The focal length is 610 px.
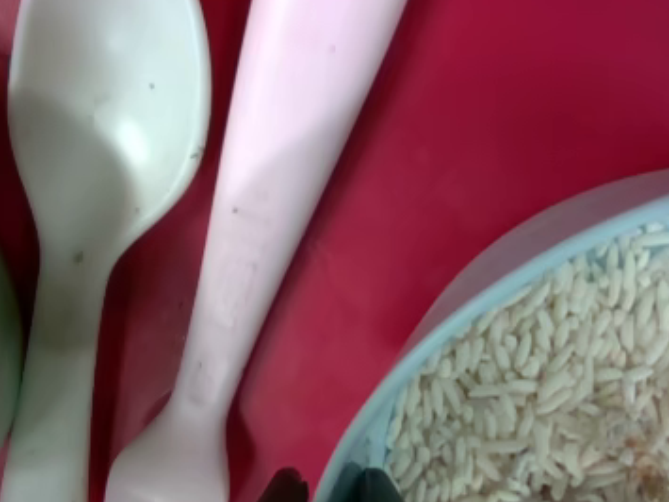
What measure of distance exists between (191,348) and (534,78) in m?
0.078

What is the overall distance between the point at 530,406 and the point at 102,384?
0.088 m

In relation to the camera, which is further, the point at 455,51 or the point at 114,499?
the point at 114,499

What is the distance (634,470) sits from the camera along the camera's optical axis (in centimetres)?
9.6

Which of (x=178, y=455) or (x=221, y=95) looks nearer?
(x=221, y=95)

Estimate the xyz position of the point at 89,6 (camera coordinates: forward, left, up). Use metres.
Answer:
(0.093, 0.037, 0.037)

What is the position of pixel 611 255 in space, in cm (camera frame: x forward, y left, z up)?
(9.2, -4.2, -0.1)

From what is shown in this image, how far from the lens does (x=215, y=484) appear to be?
0.126m

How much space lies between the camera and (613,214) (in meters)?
0.087

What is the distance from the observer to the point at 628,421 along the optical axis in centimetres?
9.5

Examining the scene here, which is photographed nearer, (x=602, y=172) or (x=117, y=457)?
(x=602, y=172)

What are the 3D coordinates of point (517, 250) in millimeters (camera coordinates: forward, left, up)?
(95, -28, 0)

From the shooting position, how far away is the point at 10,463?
0.429 feet

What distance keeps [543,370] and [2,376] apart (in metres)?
0.095

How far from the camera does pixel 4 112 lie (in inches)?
4.42

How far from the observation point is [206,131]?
100mm

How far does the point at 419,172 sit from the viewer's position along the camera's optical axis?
104mm

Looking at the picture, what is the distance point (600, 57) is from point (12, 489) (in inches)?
5.69

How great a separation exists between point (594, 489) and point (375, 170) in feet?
0.208

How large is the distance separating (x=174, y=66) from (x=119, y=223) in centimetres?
3.0

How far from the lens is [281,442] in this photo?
0.128 m
